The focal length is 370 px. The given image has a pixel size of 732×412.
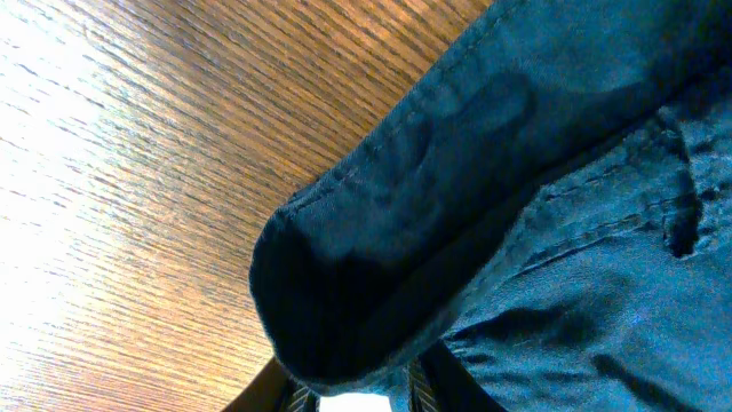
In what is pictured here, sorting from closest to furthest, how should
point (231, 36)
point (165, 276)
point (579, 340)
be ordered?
point (231, 36)
point (165, 276)
point (579, 340)

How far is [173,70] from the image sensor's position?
0.065 metres

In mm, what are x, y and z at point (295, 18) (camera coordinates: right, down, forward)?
(-12, -32, 63)

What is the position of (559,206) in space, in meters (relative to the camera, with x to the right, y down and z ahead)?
(0.043, 0.000, 0.084)

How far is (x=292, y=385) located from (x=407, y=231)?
0.129 ft

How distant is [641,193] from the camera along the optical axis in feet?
0.277

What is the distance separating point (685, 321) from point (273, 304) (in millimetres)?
117

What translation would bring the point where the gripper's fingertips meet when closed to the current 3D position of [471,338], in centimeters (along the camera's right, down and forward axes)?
(3.0, 0.3, 0.8)

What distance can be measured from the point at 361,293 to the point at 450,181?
0.034m

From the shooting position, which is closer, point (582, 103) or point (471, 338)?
point (582, 103)

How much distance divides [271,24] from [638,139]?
7.7 cm

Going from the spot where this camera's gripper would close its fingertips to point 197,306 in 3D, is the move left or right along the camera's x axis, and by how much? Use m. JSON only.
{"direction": "left", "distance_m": 0.041}

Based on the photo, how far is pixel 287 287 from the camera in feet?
0.278

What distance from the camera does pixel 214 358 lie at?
0.100 metres

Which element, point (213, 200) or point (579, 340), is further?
point (579, 340)

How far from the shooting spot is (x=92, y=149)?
0.071 metres

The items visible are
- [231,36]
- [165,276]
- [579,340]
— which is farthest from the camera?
[579,340]

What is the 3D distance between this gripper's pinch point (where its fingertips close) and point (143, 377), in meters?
0.063

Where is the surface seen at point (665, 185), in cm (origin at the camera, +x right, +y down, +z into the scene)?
(6.8, -0.5, 8.4)

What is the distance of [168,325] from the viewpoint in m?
0.094

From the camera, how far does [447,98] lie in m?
0.073

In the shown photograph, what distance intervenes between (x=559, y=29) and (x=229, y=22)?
0.196ft

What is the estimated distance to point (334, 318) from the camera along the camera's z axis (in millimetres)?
88

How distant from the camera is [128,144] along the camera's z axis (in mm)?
71

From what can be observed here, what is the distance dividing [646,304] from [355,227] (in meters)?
0.087

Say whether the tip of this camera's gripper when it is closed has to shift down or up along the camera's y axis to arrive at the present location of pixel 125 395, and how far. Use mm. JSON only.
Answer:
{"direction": "down", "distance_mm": 20}
